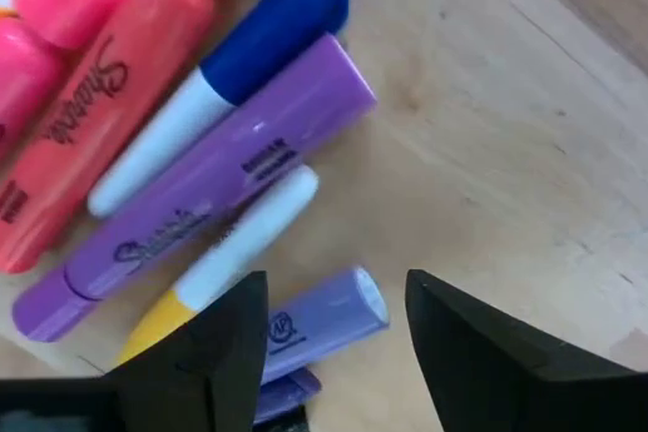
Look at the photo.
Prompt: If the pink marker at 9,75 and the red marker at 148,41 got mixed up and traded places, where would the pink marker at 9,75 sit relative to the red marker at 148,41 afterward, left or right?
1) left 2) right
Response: 2

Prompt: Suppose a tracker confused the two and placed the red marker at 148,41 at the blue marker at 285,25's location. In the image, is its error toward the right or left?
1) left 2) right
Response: 2

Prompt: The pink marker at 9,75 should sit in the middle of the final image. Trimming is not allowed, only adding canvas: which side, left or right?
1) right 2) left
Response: 2

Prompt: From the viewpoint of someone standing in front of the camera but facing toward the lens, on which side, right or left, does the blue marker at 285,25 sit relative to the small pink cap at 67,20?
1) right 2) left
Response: 2

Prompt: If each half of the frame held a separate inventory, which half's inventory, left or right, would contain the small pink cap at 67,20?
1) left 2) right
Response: 1

